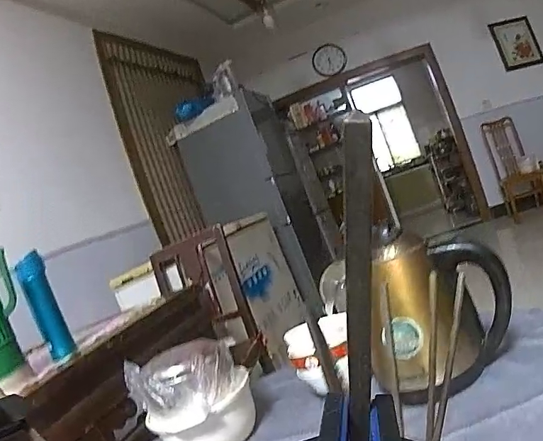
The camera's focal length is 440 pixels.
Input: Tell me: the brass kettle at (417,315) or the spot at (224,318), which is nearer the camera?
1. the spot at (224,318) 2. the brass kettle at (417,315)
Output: 2
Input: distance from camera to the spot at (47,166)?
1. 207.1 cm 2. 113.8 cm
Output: 1
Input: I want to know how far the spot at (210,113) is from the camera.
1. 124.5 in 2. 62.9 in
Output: 1
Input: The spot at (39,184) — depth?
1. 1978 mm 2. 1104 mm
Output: 1
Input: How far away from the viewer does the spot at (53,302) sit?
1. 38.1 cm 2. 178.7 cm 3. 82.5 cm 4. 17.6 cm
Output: 3
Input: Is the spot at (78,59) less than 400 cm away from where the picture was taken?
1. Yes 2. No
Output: 1
